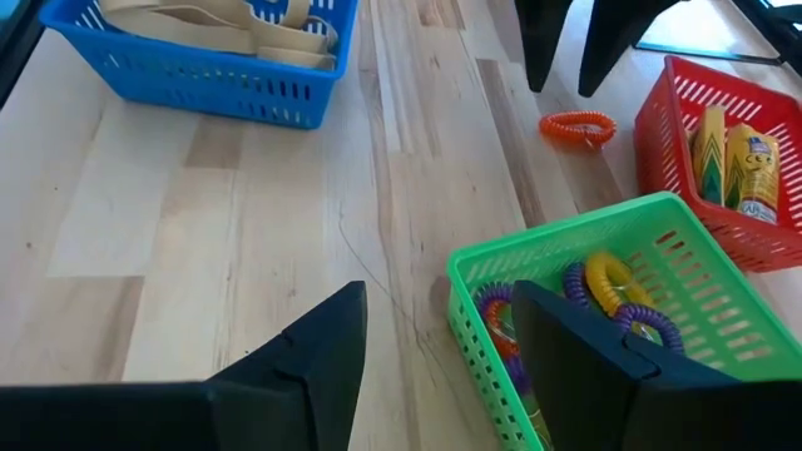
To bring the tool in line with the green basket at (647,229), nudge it right.
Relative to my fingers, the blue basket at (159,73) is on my left.
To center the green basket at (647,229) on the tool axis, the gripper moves 12.9 centimeters right and 3.0 centimeters down.
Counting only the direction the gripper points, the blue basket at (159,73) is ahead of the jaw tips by 14.9 centimeters.
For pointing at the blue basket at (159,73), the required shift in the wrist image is up.
